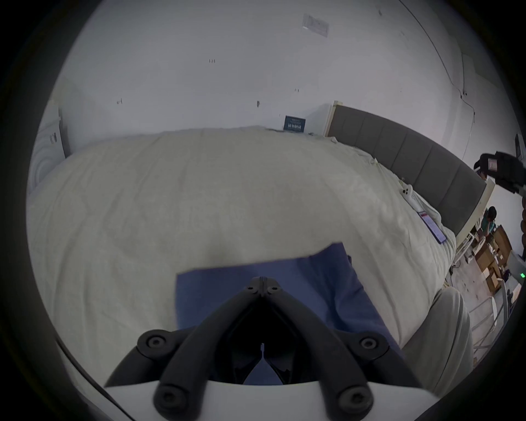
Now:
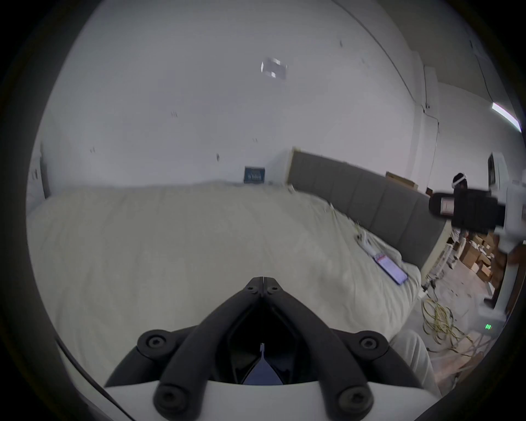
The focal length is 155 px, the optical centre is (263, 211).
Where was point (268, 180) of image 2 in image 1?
[308, 131]
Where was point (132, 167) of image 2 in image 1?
[165, 114]
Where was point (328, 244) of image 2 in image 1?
[379, 190]
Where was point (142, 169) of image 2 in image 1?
[176, 114]
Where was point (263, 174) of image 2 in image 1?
[303, 125]
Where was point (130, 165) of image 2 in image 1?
[163, 112]
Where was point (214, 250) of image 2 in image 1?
[272, 176]
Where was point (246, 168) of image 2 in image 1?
[287, 117]
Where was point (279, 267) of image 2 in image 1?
[342, 199]
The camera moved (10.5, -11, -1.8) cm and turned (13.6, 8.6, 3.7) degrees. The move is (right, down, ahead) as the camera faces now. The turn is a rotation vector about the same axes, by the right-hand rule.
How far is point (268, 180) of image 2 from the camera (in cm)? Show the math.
Same point in image 1: (308, 131)
Lens distortion: too large to triangulate
Depth ~ 132.3 cm
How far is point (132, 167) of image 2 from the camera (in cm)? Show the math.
Same point in image 1: (165, 114)
Lens distortion: too large to triangulate
Depth ~ 78.7 cm
